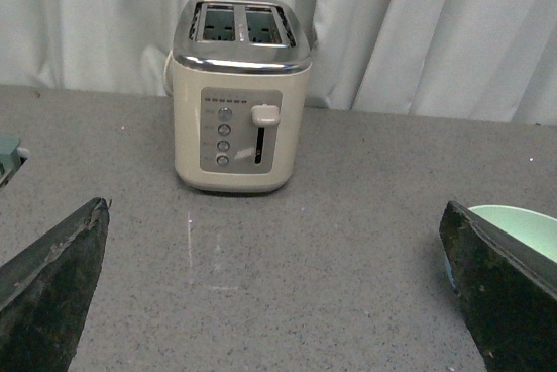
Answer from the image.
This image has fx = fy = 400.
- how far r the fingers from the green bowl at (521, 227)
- About 418 mm.
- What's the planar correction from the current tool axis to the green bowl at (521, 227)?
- Right 280 mm / down 215 mm.
